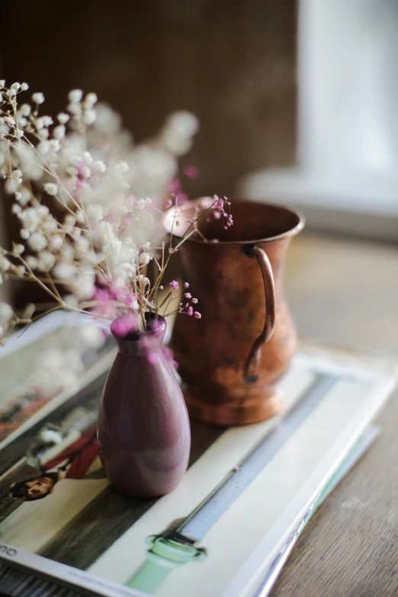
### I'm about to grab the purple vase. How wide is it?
55 mm

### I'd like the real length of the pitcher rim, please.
98 mm

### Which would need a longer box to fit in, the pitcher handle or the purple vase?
The purple vase

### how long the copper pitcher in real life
156 mm

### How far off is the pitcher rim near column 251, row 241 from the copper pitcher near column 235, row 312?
54 mm

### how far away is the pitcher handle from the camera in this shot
646 mm

